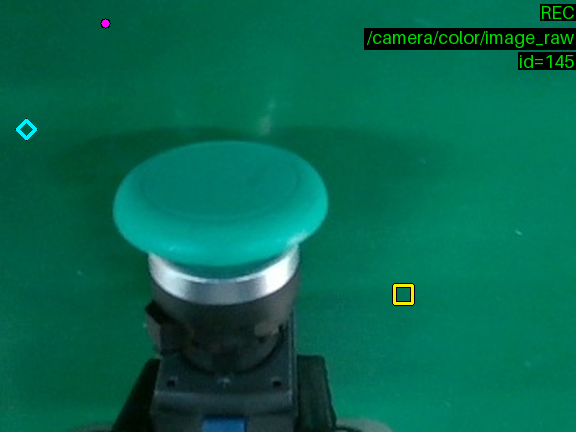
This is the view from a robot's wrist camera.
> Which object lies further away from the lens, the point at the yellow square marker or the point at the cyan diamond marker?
The point at the yellow square marker, I'd say.
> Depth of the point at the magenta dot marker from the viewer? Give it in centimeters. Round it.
Roughly 13 centimeters from the viewpoint.
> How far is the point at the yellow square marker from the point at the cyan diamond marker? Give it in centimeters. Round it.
Around 10 centimeters, point to point.
